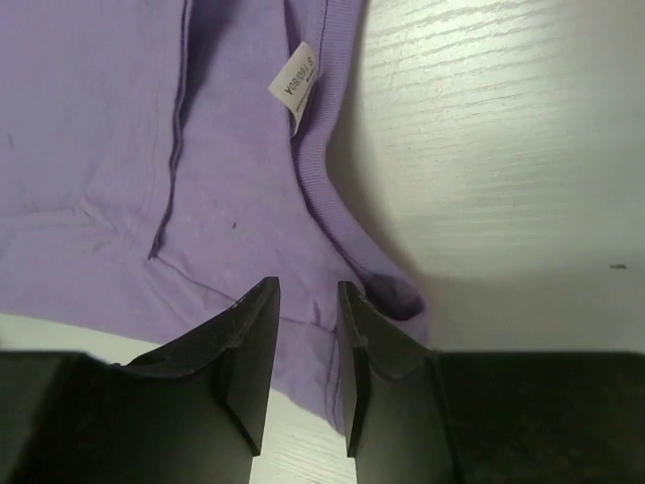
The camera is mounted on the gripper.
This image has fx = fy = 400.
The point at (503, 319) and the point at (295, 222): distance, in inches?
Looks like 3.7 in.

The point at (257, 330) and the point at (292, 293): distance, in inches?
Looks like 3.5 in.

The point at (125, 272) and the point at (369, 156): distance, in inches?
Looks like 8.3 in.

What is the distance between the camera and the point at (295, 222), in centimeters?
Maybe 17.3 cm.

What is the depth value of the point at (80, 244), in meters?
Roughly 0.319 m.

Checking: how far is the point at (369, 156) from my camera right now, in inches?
6.4 in, roughly.

